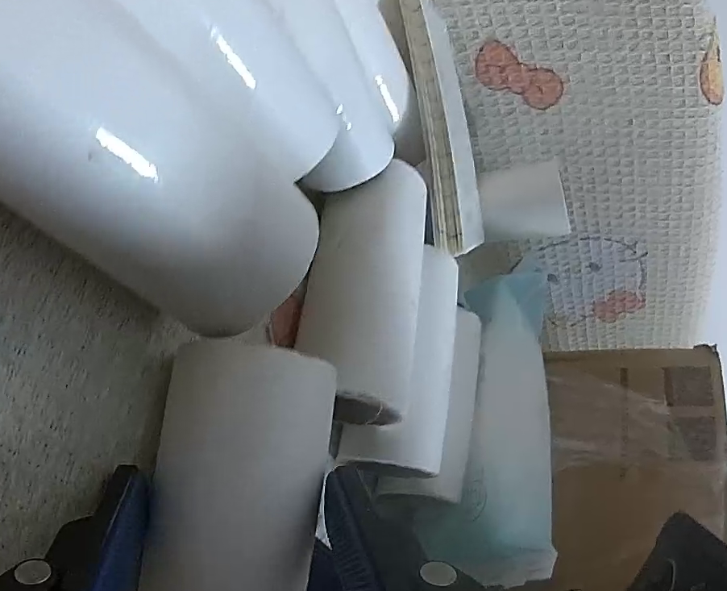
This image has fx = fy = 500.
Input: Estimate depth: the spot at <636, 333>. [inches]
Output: 16
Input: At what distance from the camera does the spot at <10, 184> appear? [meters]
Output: 0.06
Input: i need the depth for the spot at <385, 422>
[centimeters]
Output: 17
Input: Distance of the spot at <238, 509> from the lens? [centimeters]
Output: 9
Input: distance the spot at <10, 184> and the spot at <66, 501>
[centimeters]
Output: 7
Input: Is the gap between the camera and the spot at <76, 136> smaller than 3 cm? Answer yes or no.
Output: no
